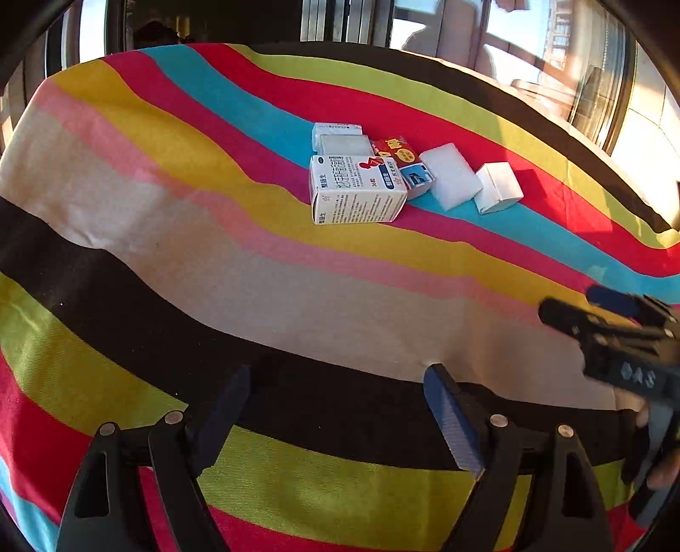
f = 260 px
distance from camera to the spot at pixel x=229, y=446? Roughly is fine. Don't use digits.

Ten centimetres.

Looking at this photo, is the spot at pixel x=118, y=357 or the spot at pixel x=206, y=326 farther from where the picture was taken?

The spot at pixel x=206, y=326.

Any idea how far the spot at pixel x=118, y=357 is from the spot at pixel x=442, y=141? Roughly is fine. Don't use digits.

Thirty-four centimetres.

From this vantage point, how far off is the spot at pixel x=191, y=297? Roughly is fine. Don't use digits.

Thirteen centimetres.

